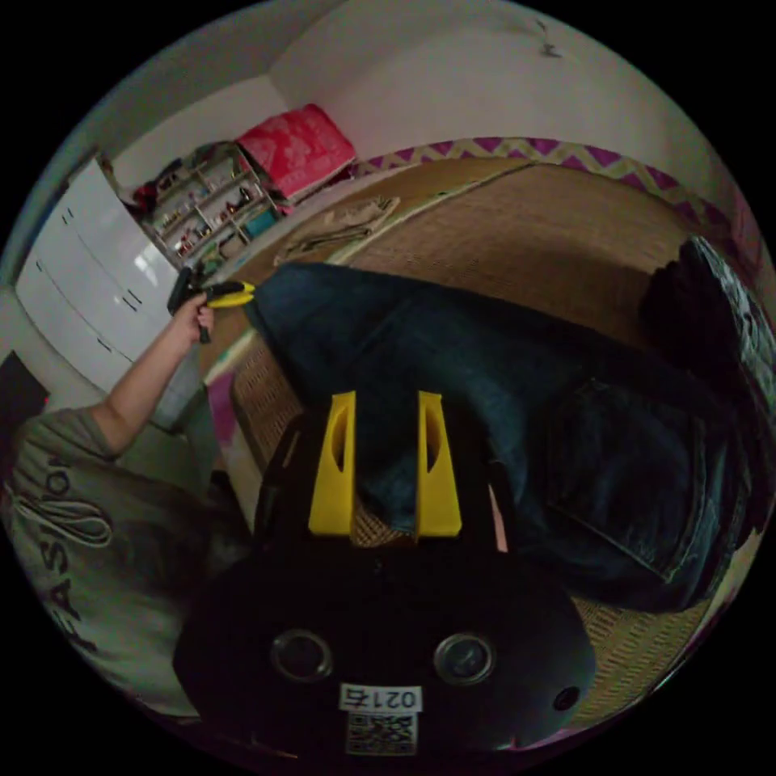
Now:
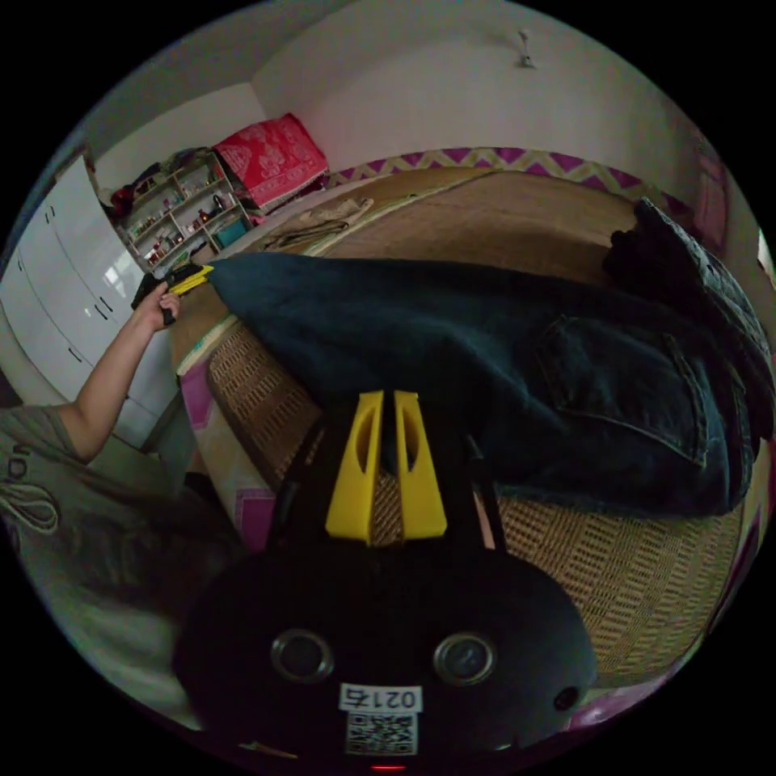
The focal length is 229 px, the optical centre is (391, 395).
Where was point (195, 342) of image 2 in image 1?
[220, 353]
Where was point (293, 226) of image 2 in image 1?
[315, 231]
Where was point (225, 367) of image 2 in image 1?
[248, 388]
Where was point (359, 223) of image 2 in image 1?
[383, 228]
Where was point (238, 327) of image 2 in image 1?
[260, 346]
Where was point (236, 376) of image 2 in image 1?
[257, 399]
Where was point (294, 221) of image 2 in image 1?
[318, 224]
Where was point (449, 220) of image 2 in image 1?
[477, 229]
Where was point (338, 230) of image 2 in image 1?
[361, 237]
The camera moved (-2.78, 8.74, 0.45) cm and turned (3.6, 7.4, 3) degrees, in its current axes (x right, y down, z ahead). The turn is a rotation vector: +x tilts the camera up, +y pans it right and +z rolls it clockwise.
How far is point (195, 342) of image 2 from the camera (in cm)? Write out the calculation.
Same point in image 1: (220, 353)
Lens distortion: too large to triangulate
Depth ≈ 53.1 cm
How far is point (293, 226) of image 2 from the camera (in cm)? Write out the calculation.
Same point in image 1: (315, 231)
Lens distortion: too large to triangulate
Depth ≈ 69.9 cm
